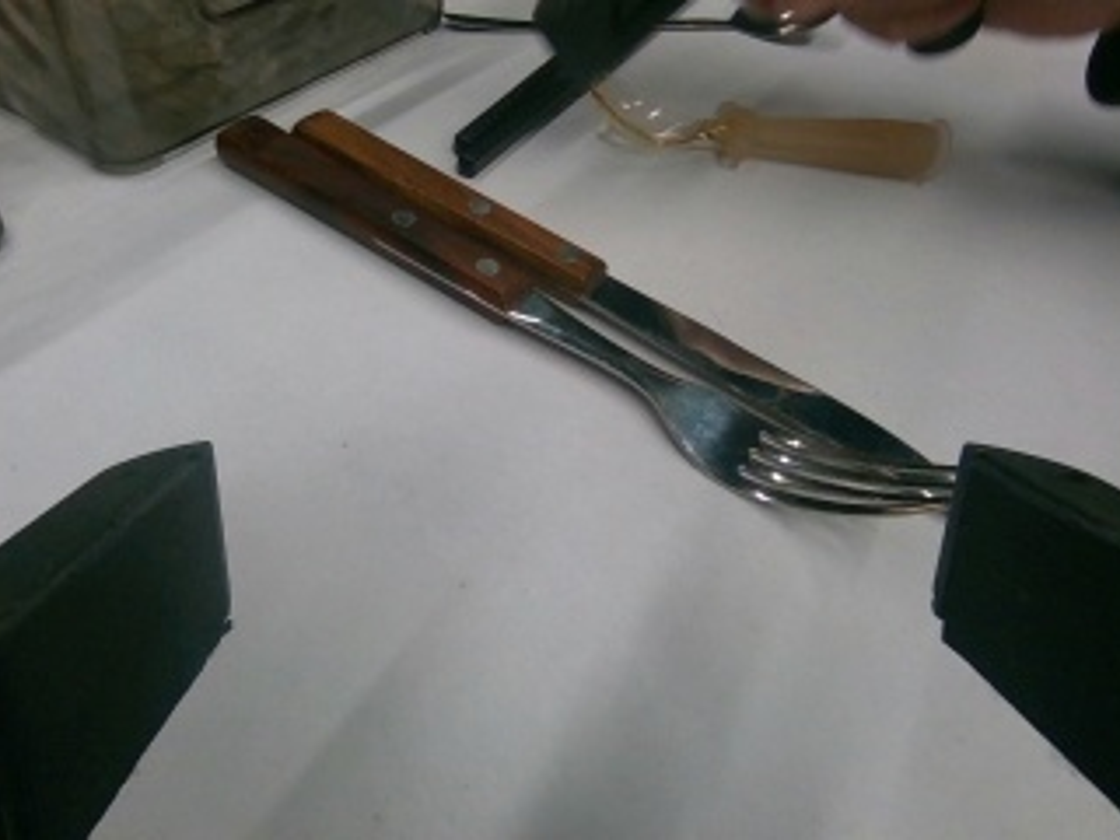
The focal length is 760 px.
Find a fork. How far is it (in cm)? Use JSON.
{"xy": [726, 439], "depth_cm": 17.2}
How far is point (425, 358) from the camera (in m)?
0.179
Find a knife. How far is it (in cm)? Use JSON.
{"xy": [775, 393], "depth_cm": 18.1}
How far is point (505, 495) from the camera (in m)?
0.159
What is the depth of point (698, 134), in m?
0.258
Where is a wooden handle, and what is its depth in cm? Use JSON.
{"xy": [404, 176], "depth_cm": 20.6}
